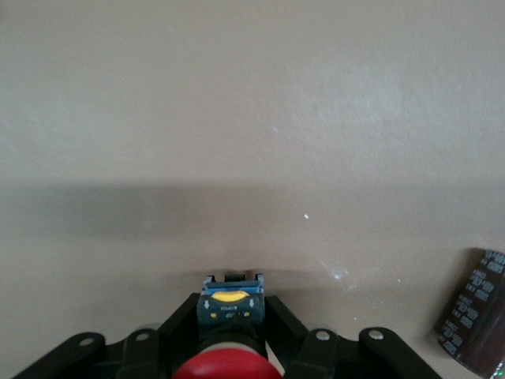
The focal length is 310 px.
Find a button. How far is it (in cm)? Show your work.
Location: (232, 296)
Edge pixels: (211, 297), (248, 295)
Apparent span = √((248 − 211)² + (297 − 295)²) = 37 px
Real span ≈ 1.6 cm
Depth = focal length × real span / apparent span = 310 × 1.6 / 37 = 13.4 cm
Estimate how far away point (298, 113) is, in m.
0.16
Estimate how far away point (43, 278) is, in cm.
17.3
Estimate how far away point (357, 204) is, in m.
0.17
